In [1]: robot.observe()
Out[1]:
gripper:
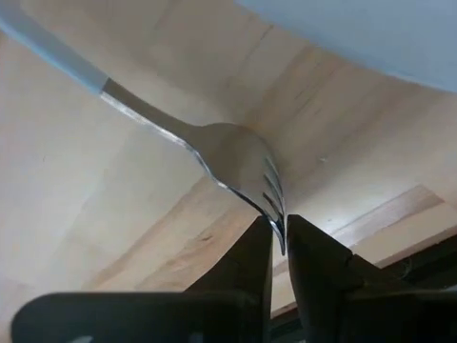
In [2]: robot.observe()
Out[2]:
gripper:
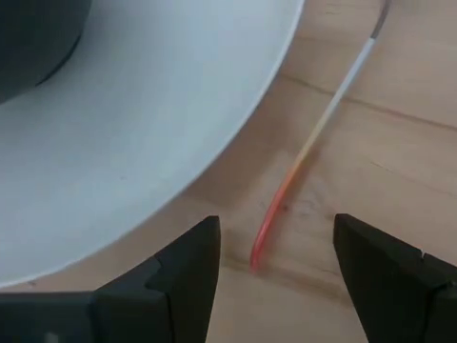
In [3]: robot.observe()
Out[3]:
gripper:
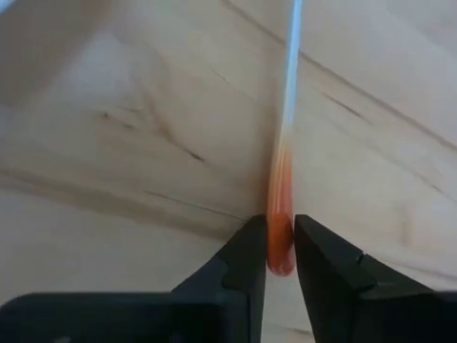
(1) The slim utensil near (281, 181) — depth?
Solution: The estimated depth of the slim utensil near (281, 181) from the camera is 10.8 cm.
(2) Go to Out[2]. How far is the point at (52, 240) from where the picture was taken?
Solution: Measured from the camera, the point at (52, 240) is 12.5 cm away.
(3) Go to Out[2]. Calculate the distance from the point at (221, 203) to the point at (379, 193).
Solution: The straight-line distance between the point at (221, 203) and the point at (379, 193) is 5.8 cm.
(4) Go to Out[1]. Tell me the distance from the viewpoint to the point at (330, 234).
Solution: The point at (330, 234) lies at roughly 13.5 cm from the camera.
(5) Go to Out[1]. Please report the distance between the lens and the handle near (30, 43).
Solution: The depth of the handle near (30, 43) is 7.0 cm.
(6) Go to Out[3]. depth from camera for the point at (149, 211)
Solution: The z-distance from the camera to the point at (149, 211) is 9.8 cm.
